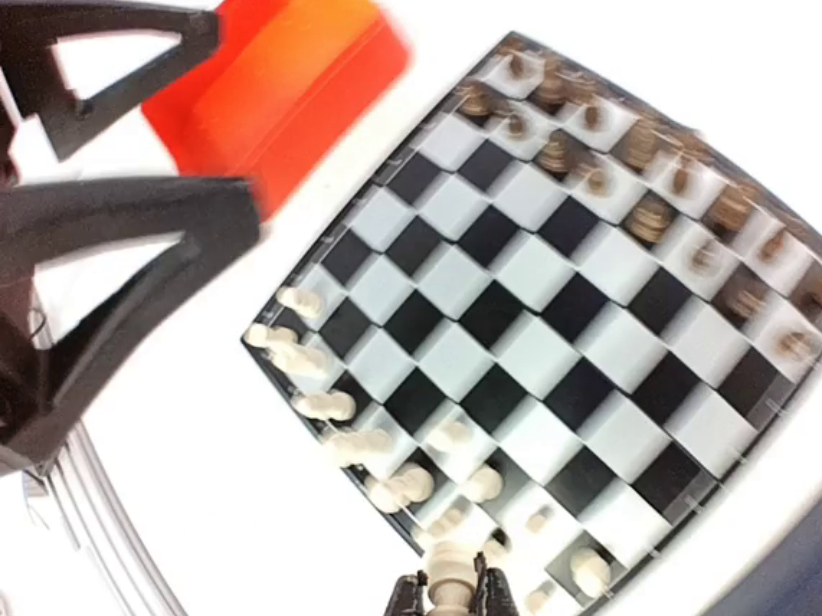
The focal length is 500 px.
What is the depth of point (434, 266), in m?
0.279
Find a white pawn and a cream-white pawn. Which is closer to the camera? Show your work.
White pawn: at (303, 302), depth ≈ 28.2 cm
Cream-white pawn: at (484, 485), depth ≈ 25.1 cm
Compare the depths: 25.1 < 28.2
Answer: cream-white pawn
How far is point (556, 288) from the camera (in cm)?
25.6
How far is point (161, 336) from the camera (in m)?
0.364
